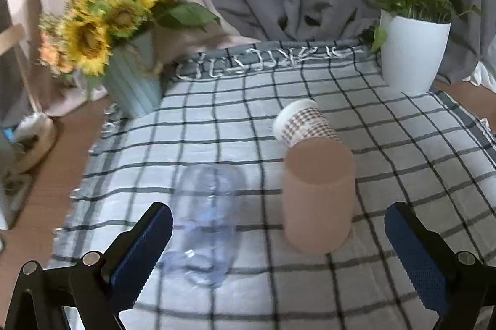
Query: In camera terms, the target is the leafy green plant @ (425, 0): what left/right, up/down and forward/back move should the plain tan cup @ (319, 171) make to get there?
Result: Right 22.7 centimetres; up 26.3 centimetres; forward 16.3 centimetres.
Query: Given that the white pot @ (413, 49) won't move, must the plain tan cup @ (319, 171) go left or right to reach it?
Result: Right.
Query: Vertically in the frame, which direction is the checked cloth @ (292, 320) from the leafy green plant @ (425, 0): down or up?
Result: Down.
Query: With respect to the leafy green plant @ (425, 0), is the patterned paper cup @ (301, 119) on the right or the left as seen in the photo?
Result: Left.
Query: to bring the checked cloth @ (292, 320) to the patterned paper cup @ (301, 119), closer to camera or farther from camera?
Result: Farther.
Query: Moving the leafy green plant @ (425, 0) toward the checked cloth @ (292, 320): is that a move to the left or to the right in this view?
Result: Left.
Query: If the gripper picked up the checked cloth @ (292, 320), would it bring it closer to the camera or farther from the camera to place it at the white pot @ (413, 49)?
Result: Farther.
